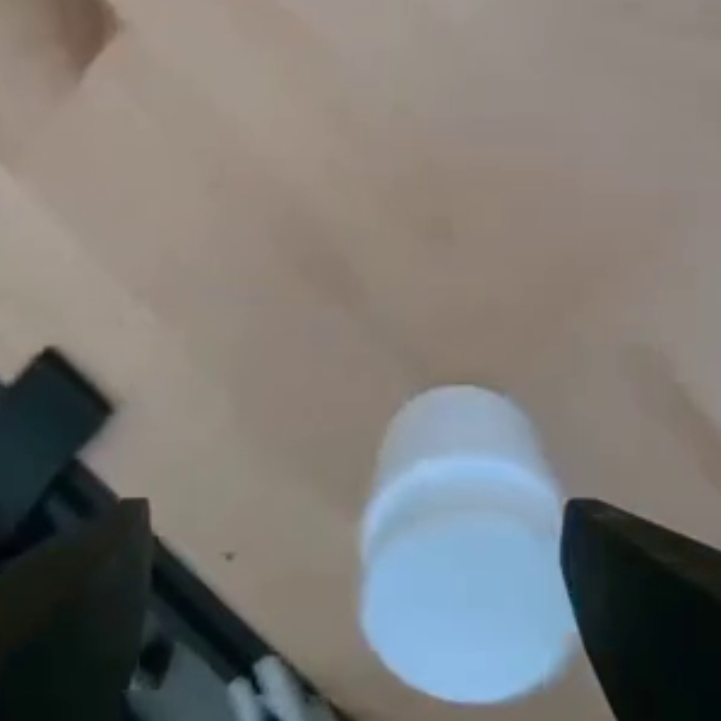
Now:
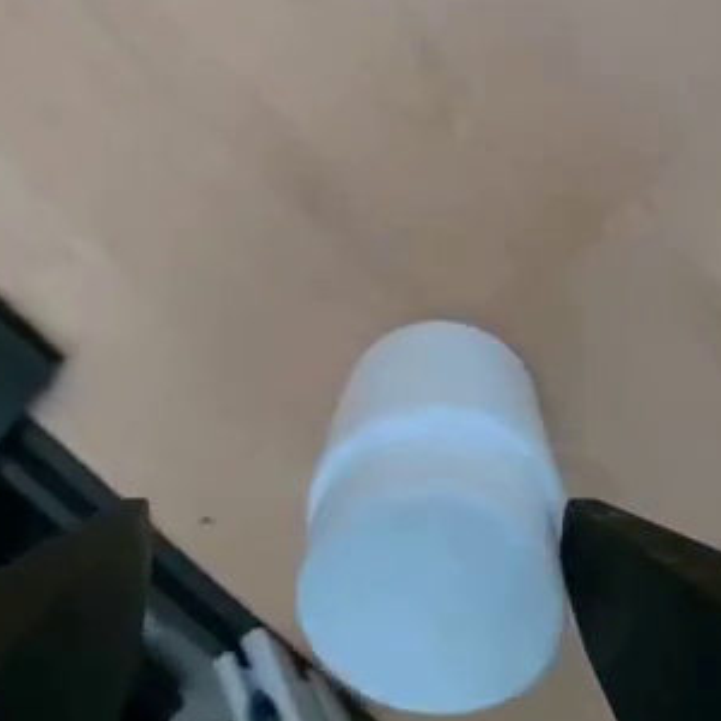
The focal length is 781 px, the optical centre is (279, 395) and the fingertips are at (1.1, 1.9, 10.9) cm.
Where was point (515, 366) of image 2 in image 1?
[524, 421]
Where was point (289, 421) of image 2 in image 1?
[320, 473]
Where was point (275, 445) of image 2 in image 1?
[306, 493]
